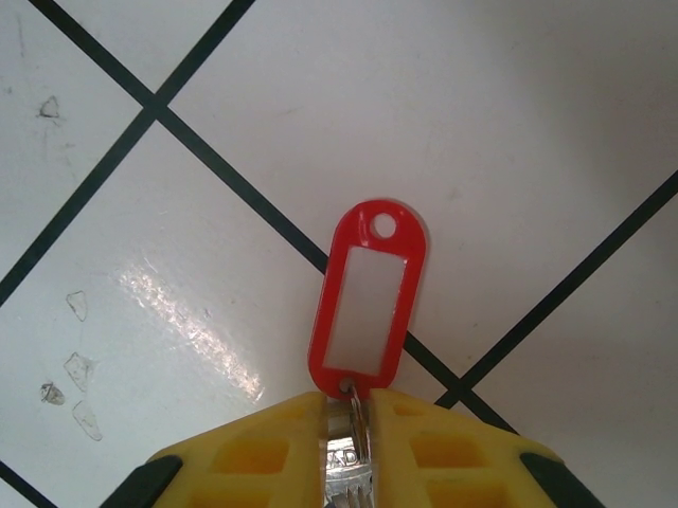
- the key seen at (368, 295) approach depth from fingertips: 0.018 metres
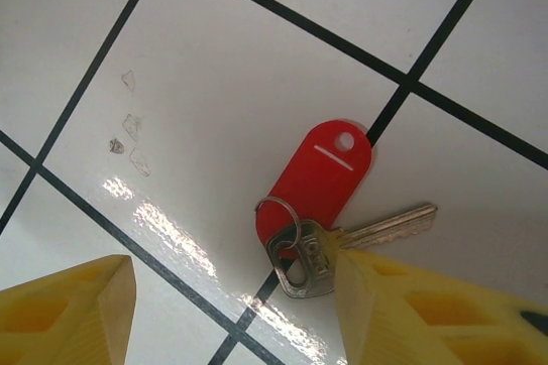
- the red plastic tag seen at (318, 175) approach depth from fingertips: 0.040 metres
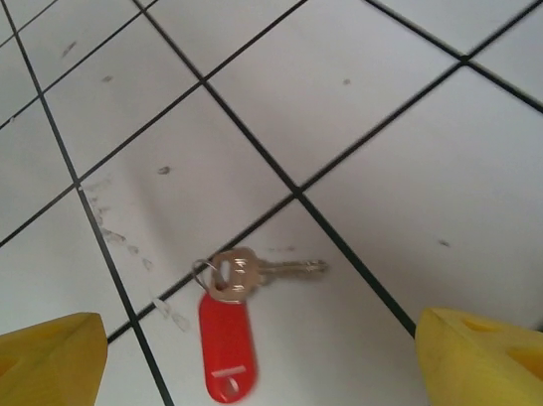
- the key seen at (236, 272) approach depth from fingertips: 0.075 metres
